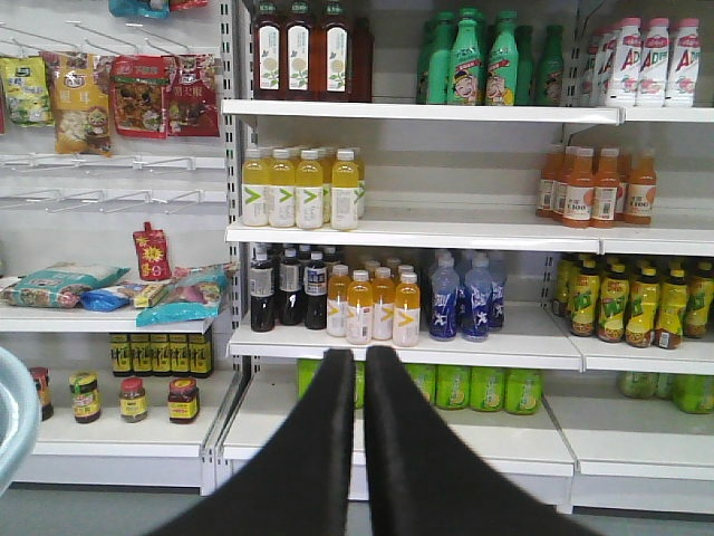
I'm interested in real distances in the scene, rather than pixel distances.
Pixel x=380, y=384 lies at a distance from pixel x=511, y=82 of about 129 centimetres.
Pixel x=677, y=495 lies at a distance from pixel x=594, y=414 of about 27 centimetres.
Pixel x=357, y=88 lies at a distance from pixel x=345, y=309 of about 55 centimetres.
Seen from the camera, pixel x=511, y=82 lies at a depth of 127 centimetres.
Of pixel x=357, y=88 and pixel x=380, y=384, the more distant from the viewpoint is pixel x=357, y=88.
